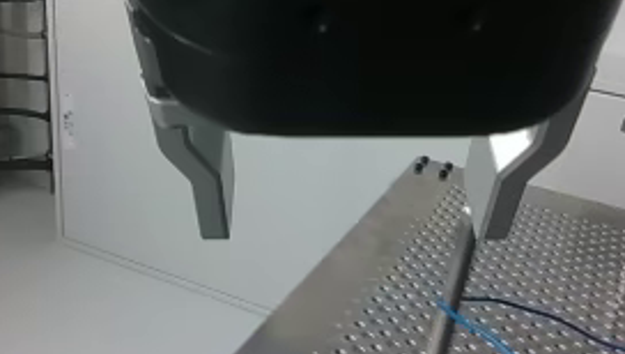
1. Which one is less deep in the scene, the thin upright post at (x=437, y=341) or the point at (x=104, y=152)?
The thin upright post at (x=437, y=341).
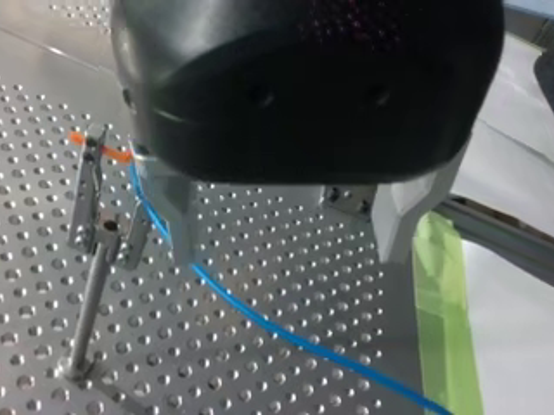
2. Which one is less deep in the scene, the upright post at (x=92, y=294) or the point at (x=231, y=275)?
The upright post at (x=92, y=294).
